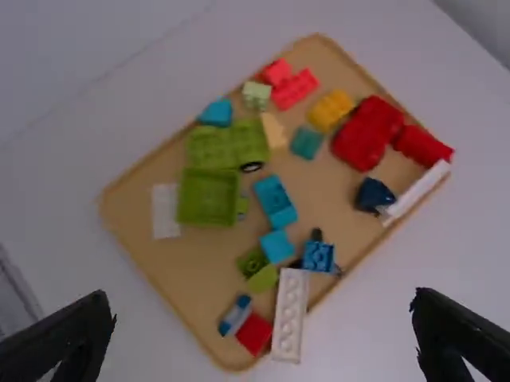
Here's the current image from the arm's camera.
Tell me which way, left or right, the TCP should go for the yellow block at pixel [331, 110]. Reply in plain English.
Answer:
Right!
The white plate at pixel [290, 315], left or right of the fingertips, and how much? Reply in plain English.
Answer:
30 mm right or so.
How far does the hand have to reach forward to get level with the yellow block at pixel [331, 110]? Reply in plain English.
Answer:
329 mm more.
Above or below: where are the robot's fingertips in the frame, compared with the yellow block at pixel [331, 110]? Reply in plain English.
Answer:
The robot's fingertips appear below the yellow block at pixel [331, 110] in the frame.
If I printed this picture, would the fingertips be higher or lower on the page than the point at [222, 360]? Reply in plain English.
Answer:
In the picture, the fingertips appear higher than the point at [222, 360].
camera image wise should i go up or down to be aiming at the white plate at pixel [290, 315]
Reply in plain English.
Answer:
Down, in its own frame.
